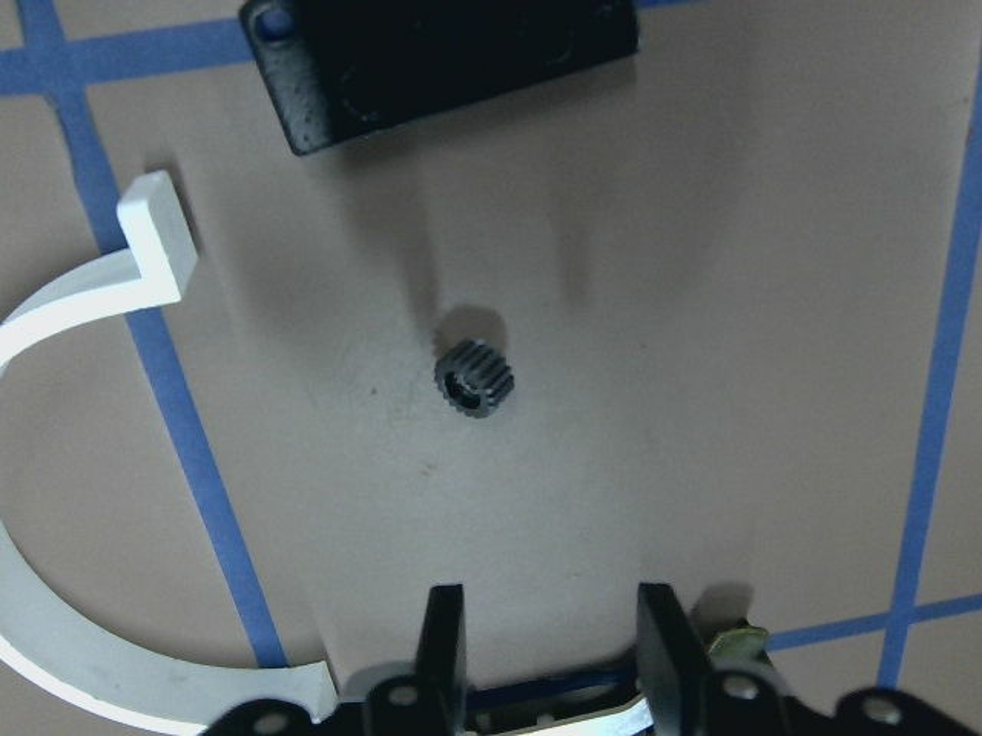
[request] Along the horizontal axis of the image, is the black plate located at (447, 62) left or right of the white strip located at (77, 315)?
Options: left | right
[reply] right
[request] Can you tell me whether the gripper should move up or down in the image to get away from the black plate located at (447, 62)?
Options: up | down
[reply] down
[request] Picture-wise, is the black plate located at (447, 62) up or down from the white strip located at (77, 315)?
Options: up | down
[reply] up
